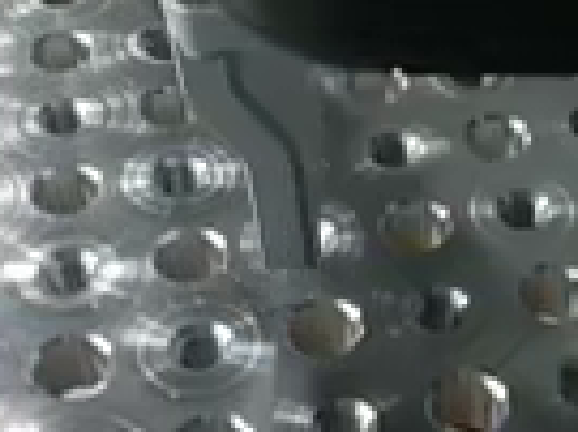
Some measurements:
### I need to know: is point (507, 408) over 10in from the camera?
No

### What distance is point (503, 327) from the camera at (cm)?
15.2

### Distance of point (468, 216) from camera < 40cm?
Yes

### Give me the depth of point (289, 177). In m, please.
0.144

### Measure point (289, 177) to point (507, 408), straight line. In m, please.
0.035

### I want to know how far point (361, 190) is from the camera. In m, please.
0.169

